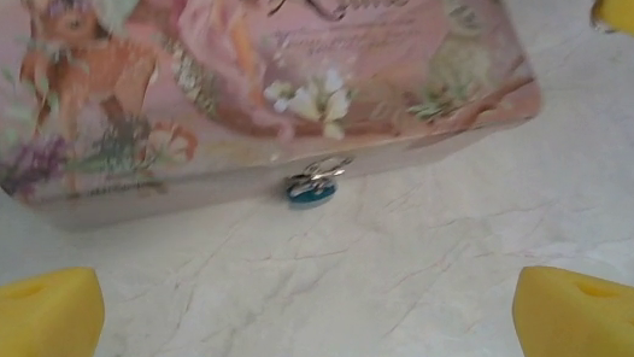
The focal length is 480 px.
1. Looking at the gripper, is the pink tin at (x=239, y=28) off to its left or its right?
left
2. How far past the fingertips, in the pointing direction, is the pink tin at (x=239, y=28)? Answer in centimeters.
roughly 13.2cm
